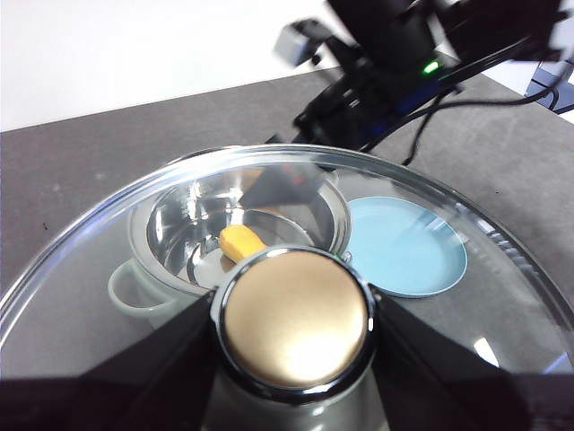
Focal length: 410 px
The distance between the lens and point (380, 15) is 311 mm.
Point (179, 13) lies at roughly 772 mm from the camera.
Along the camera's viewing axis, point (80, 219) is 166 mm out.
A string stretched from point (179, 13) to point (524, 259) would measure 792 mm.
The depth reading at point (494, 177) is 745 mm.
